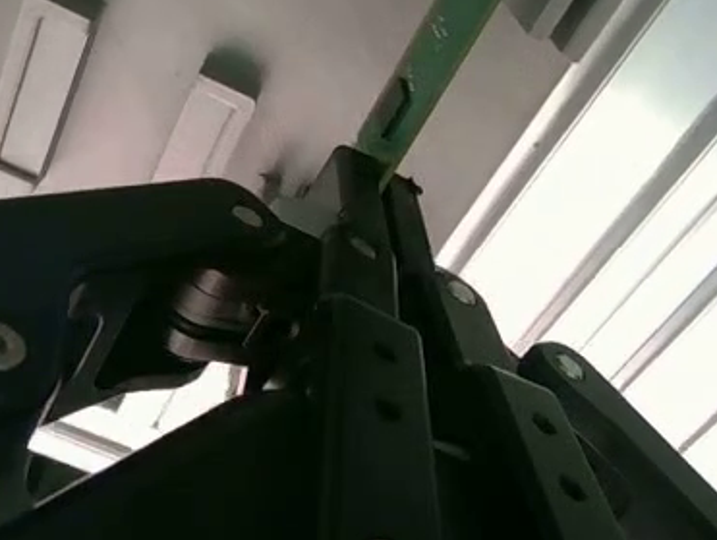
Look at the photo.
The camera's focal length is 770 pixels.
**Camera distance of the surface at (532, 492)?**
Looks like 8.5 cm.

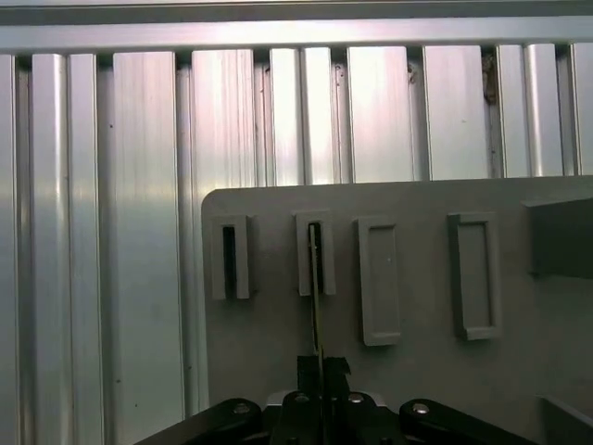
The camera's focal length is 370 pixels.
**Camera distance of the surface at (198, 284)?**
Looks like 18.2 cm.

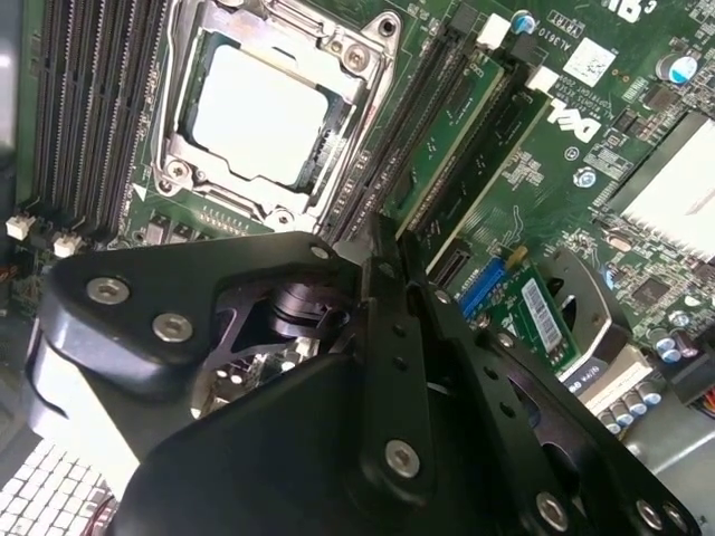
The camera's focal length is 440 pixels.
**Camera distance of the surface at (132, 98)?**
Looks like 16.6 cm.

